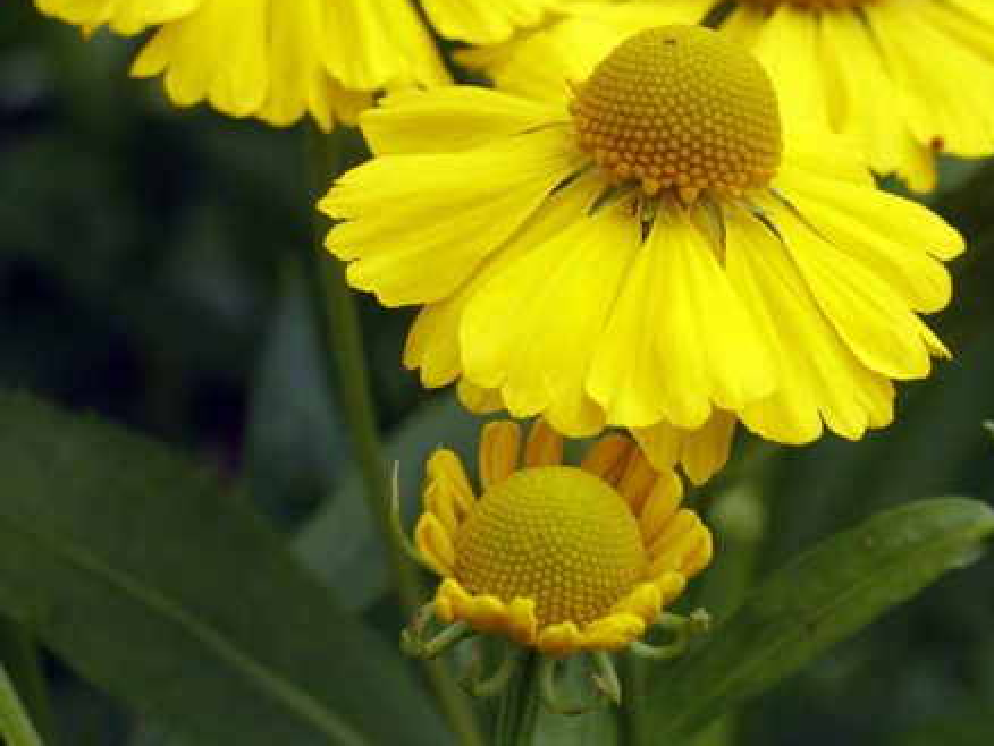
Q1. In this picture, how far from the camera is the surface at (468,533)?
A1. 25.6 centimeters

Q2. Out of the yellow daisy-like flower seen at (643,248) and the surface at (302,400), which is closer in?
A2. the yellow daisy-like flower seen at (643,248)

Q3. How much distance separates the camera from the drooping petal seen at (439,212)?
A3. 27.3 centimeters

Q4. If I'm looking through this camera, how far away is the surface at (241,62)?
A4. 29.2 centimeters

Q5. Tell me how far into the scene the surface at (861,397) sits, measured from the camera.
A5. 26.2 centimeters

